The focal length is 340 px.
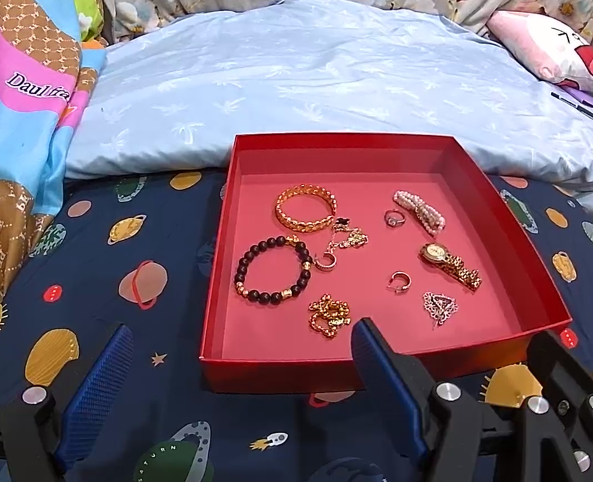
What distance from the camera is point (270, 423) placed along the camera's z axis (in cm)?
18.2

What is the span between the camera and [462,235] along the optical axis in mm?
300

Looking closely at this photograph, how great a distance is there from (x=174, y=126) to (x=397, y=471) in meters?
0.394

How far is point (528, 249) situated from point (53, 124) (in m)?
0.514

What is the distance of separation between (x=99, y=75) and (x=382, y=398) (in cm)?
70.7

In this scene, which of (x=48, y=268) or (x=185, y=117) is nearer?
(x=48, y=268)

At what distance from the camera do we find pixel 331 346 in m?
0.222

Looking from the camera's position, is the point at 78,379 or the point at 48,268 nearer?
the point at 78,379

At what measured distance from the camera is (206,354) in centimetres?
17.0

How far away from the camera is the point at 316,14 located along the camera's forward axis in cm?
83.7

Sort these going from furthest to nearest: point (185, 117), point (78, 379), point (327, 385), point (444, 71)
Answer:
1. point (444, 71)
2. point (185, 117)
3. point (327, 385)
4. point (78, 379)

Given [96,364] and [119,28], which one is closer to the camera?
[96,364]

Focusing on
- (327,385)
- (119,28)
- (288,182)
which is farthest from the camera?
(119,28)

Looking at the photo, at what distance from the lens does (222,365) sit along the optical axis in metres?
0.164

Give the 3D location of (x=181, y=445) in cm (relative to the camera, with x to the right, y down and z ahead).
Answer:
(-6.2, 12.1, 16.8)

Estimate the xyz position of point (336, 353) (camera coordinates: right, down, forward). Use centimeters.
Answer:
(2.8, 7.4, 21.8)

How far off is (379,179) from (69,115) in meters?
0.405

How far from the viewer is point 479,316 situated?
23.7cm

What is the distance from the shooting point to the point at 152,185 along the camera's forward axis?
0.350 metres

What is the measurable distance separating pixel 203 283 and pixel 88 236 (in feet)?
0.468

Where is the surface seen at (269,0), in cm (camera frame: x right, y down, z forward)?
(-5.5, -74.3, 87.9)

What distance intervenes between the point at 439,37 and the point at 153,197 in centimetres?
91.1

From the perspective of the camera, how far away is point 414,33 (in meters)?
0.781
